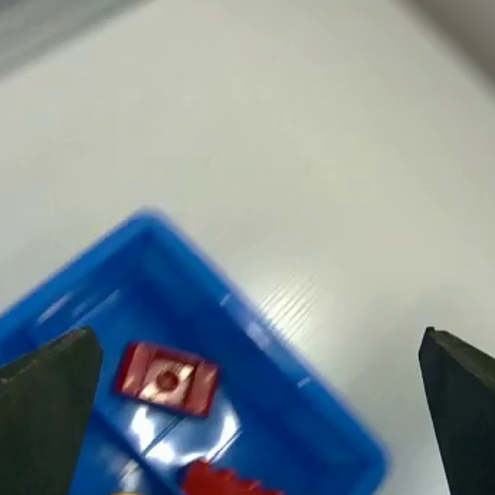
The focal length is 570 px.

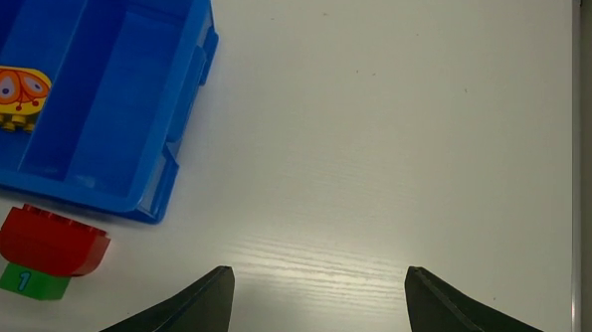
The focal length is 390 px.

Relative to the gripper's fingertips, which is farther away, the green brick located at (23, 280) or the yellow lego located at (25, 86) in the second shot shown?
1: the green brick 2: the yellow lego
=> 2
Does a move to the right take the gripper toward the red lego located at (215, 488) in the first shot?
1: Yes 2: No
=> 2
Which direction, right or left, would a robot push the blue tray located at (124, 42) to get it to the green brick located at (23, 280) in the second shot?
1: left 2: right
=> 1
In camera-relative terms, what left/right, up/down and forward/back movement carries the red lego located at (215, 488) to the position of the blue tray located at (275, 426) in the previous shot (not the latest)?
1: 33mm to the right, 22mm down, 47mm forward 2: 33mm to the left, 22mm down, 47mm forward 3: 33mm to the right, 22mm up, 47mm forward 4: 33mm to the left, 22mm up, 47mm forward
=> 3
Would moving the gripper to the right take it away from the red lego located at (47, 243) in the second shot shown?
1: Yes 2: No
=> 1
